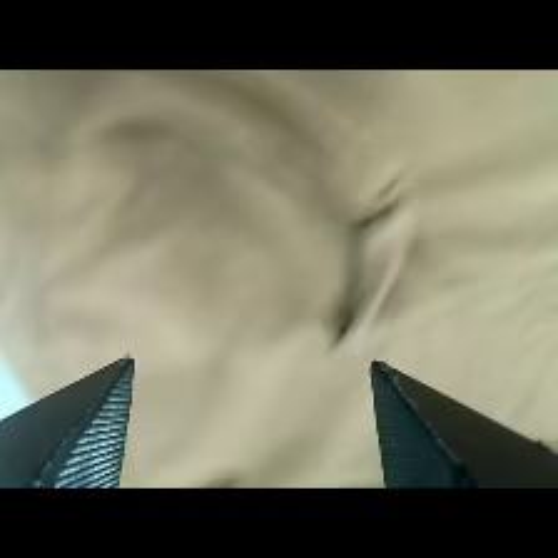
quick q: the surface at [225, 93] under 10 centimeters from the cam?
No
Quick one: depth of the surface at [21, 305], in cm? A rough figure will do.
21 centimeters.
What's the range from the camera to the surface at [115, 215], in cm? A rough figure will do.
Roughly 20 centimeters.
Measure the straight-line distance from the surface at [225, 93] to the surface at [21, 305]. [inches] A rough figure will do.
4 inches
